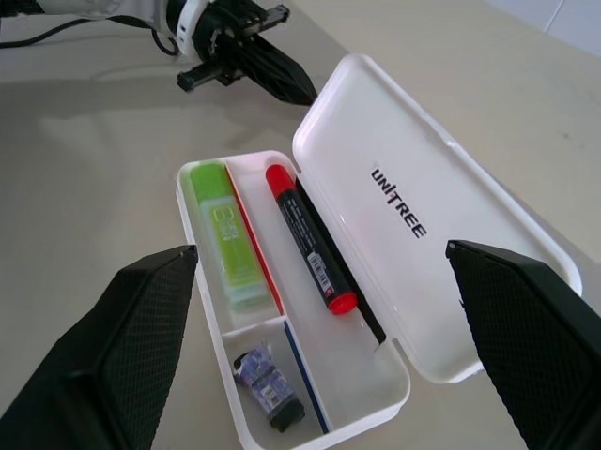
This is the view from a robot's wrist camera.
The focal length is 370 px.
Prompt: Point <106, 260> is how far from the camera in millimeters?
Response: 231 mm

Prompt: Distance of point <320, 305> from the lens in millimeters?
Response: 224 mm

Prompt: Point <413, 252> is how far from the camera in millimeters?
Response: 202 mm

